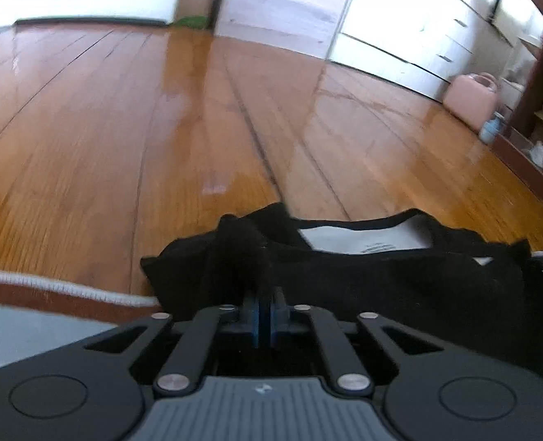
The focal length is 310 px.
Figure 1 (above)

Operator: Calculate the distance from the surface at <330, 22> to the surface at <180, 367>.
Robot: approximately 127.9 cm
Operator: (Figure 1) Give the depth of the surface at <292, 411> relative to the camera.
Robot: approximately 5.2 cm
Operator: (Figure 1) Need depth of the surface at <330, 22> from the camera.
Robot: approximately 101.0 cm
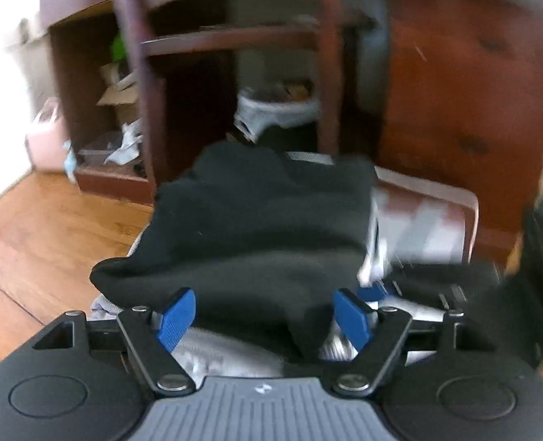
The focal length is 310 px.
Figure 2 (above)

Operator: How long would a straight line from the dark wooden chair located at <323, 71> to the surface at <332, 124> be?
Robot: approximately 8.1 cm
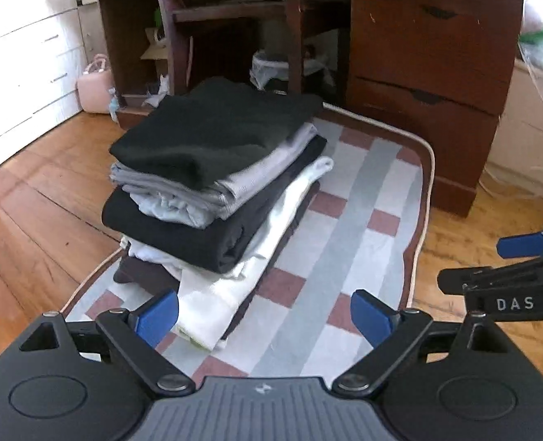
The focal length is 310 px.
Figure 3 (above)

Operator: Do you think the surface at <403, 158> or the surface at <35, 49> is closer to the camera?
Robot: the surface at <403, 158>
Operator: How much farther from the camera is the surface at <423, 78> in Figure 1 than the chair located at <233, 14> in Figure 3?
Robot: 57.3 cm
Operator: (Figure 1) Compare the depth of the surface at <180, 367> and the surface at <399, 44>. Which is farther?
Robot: the surface at <399, 44>
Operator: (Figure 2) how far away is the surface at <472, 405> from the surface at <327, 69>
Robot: approximately 42.5 cm
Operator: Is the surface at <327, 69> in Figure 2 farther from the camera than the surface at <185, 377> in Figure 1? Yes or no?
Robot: yes
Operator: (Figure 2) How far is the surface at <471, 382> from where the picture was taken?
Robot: approximately 5.2 cm
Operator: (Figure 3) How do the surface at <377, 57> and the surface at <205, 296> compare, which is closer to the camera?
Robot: the surface at <205, 296>
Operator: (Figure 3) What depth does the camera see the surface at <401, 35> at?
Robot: approximately 48.8 cm
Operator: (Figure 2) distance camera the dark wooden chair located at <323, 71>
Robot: approximately 39.0 cm
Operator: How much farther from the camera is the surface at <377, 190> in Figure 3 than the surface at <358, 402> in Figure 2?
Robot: 55.6 cm
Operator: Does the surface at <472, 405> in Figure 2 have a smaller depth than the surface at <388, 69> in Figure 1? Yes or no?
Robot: yes
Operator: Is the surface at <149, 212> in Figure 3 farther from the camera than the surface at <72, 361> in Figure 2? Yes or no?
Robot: yes
